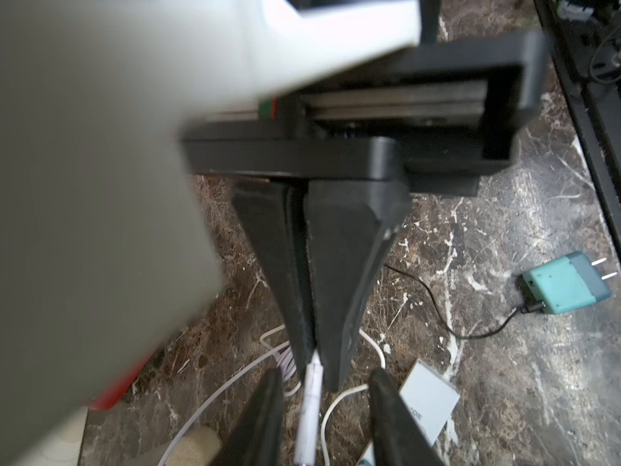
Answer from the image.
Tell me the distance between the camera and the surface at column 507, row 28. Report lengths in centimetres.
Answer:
The surface at column 507, row 28 sits 32.0 centimeters from the camera.
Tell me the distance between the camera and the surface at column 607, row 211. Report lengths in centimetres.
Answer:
The surface at column 607, row 211 sits 23.8 centimeters from the camera.
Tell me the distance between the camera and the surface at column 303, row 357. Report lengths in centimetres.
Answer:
The surface at column 303, row 357 sits 9.6 centimeters from the camera.
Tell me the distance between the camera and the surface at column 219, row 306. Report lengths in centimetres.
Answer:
The surface at column 219, row 306 sits 39.2 centimeters from the camera.
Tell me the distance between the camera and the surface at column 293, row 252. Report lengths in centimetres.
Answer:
The surface at column 293, row 252 sits 7.9 centimeters from the camera.
